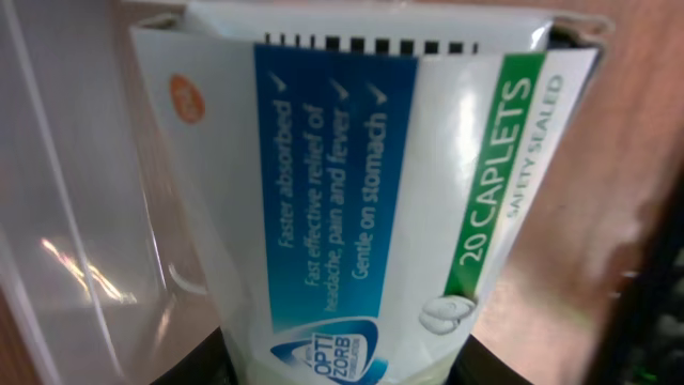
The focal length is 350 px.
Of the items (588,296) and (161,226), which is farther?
(588,296)

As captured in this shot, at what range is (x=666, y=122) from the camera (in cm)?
25.1

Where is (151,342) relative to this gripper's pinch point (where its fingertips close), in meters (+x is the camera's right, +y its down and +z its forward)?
(-0.146, 0.081, 0.169)

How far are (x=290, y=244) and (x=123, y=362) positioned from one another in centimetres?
29.6

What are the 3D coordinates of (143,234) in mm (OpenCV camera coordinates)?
(-131, 27, 227)

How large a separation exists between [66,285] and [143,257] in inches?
2.24

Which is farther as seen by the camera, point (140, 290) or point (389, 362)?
point (140, 290)

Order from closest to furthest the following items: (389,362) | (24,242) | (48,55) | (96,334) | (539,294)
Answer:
(389,362) < (48,55) < (24,242) < (96,334) < (539,294)

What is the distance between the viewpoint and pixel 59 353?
0.256 meters

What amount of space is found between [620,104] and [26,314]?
1.444ft

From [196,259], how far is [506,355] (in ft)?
0.958

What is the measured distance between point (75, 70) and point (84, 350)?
8.08 inches

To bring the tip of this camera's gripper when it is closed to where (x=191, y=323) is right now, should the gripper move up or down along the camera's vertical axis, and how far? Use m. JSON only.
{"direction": "down", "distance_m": 0.065}

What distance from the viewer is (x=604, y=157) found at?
25.5cm

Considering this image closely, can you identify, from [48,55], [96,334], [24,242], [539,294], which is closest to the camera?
[48,55]

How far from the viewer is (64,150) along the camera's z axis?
0.200 metres

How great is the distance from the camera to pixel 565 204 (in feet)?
0.877

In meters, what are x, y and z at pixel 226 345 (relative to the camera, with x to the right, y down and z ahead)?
(-0.023, 0.030, 0.068)

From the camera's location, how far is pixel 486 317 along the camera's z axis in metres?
0.304

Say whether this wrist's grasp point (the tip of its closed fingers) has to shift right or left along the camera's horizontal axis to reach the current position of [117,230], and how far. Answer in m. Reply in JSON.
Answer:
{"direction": "left", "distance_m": 0.146}

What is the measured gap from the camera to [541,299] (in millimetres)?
305

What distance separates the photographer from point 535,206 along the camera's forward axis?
10.41 inches

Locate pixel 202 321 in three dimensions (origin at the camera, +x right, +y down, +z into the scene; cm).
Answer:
(-10.7, 9.7, 26.2)

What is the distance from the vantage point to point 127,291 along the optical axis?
243mm

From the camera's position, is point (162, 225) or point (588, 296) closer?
point (162, 225)

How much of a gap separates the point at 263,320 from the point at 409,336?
1.01 inches

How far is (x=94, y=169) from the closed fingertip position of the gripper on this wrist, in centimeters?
19.1
